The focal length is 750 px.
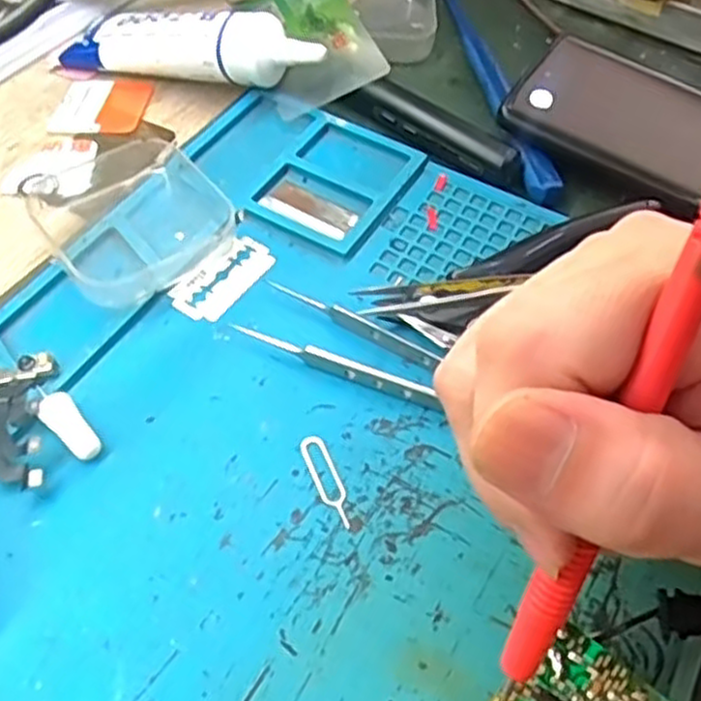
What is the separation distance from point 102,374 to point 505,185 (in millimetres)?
178

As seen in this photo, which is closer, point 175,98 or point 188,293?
point 188,293

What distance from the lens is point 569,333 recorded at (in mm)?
128

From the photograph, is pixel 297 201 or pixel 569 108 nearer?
pixel 297 201

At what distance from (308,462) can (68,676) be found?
3.48 inches

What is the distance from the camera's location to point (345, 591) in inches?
8.40

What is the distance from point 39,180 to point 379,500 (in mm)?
197

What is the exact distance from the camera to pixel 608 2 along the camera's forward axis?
38.7cm

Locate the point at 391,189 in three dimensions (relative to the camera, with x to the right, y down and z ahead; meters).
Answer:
(0.017, -0.066, 0.306)

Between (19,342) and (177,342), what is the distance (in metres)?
0.05

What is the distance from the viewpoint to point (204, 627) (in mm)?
206

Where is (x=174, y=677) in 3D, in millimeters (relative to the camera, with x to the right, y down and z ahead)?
(-47, 87, 198)

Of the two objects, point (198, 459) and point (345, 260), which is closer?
point (198, 459)

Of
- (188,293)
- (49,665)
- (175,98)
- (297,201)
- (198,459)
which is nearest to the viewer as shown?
(49,665)

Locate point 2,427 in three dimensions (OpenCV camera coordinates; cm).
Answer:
(-10.9, 2.4, 23.5)

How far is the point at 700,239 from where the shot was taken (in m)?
0.12

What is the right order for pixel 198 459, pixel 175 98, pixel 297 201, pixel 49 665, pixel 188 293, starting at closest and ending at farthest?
1. pixel 49 665
2. pixel 198 459
3. pixel 188 293
4. pixel 297 201
5. pixel 175 98

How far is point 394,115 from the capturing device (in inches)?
12.92

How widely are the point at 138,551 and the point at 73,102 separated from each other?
22.4 centimetres

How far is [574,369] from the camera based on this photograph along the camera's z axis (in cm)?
12.7

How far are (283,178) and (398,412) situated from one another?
0.12m

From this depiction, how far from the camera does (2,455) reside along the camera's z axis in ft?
0.75

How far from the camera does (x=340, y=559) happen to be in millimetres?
219
